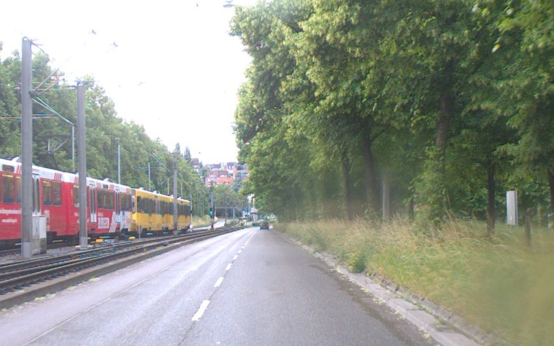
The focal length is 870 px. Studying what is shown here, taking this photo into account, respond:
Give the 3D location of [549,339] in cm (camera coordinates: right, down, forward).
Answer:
(255, 149, 809)

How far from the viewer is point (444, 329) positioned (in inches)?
419

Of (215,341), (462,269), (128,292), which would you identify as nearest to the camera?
(215,341)

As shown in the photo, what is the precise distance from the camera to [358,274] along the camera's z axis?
20.7 metres

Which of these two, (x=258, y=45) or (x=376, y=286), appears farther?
(x=258, y=45)

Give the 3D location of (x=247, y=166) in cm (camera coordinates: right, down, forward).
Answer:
(-236, -50, 7134)

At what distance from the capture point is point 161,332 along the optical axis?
36.5ft

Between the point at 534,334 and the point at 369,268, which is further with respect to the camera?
the point at 369,268

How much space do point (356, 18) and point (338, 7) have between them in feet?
2.12

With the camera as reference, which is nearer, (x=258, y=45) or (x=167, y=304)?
(x=167, y=304)

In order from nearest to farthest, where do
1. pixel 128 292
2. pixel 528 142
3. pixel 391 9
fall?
pixel 128 292
pixel 391 9
pixel 528 142

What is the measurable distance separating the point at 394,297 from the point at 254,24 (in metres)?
14.2

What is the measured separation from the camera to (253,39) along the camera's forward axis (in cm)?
2723

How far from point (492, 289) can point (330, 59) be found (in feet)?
34.3

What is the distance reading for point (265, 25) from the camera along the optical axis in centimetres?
2721

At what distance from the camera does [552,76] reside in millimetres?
17818

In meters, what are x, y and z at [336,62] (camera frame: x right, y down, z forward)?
(1.32, -2.33, 19.40)

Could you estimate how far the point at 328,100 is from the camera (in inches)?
1021

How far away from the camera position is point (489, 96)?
18471 millimetres

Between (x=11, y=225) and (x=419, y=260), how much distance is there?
23.3 metres

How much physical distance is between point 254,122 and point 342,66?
696 inches

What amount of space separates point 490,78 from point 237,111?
22.4 m

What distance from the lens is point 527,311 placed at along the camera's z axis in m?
8.62
